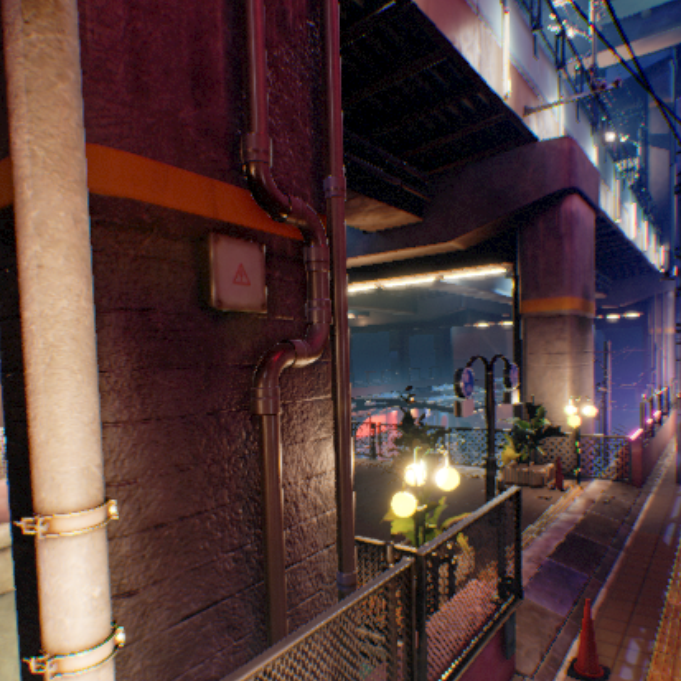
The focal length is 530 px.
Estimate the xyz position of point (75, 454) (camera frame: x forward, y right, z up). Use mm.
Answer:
(1544, -805, -348)

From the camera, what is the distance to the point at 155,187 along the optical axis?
391 cm

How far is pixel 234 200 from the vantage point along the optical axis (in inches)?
179

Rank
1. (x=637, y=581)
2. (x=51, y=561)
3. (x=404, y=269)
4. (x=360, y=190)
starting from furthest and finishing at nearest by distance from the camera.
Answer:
(x=404, y=269) → (x=360, y=190) → (x=637, y=581) → (x=51, y=561)

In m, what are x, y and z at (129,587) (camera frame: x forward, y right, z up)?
(3.58, -1.52, -1.78)

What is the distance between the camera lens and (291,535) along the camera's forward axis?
16.3 feet

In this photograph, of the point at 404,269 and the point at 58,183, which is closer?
the point at 58,183

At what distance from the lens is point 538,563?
8.29m

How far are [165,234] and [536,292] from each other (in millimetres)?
13245

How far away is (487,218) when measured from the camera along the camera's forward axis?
15670 millimetres

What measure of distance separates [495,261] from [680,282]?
494 centimetres

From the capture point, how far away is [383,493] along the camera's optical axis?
514 inches

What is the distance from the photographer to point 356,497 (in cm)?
1280

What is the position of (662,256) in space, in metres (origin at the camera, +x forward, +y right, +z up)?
(41.38, 24.14, 6.12)

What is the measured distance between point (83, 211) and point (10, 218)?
110 inches

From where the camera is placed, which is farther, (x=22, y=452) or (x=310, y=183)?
(x=310, y=183)

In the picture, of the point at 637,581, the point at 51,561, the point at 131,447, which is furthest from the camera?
the point at 637,581

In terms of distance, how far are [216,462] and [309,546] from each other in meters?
1.59

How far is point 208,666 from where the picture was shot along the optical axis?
4069mm

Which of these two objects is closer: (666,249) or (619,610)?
(619,610)

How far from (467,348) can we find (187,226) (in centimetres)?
5819

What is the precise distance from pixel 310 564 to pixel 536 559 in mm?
4923

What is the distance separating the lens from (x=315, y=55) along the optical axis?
5602mm
